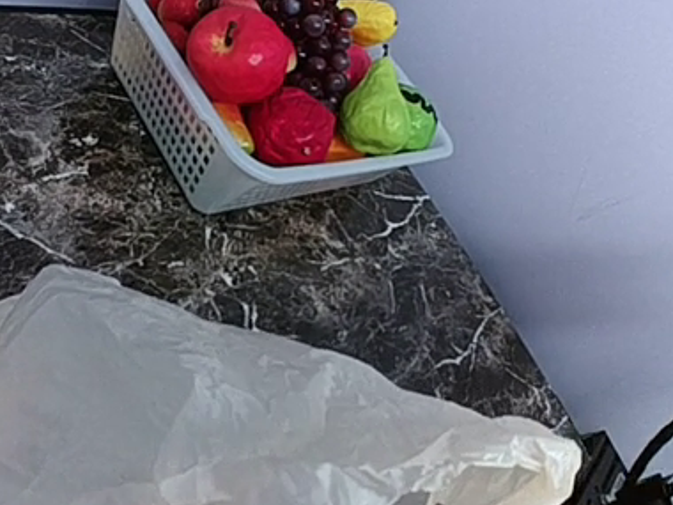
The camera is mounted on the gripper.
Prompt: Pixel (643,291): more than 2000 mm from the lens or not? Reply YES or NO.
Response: NO

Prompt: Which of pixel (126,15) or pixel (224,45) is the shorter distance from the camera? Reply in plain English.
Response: Out of pixel (126,15) and pixel (224,45), closest to the camera is pixel (224,45).

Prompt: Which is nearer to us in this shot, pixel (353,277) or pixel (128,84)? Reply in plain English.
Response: Of pixel (353,277) and pixel (128,84), the one in front from the camera's view is pixel (128,84).

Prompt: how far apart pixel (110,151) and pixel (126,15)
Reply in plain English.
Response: As the crow flies, pixel (110,151) to pixel (126,15) is 123 mm.

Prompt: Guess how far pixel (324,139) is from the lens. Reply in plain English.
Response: The camera sees pixel (324,139) at a depth of 477 mm.

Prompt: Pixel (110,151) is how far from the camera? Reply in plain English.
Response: The distance between the lens and pixel (110,151) is 480 mm.

